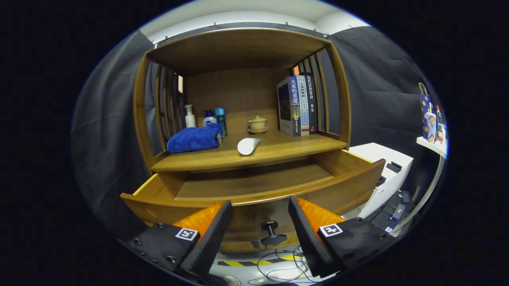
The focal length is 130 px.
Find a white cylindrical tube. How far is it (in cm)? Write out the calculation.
Pixel: (247, 145)
Opposite edges: (237, 146), (256, 146)
Size in pixels = 256 − 237 = 19 px
Actual size ≈ 4.5 cm
Distance from the camera = focal length × actual size / size in pixels = 130 × 4.5 / 19 = 30.8 cm
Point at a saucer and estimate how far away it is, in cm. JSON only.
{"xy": [258, 132], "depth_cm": 55.0}
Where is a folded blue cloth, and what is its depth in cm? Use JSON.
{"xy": [194, 138], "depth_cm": 36.2}
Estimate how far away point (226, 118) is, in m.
0.621
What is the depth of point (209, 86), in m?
0.554
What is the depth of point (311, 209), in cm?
11.0
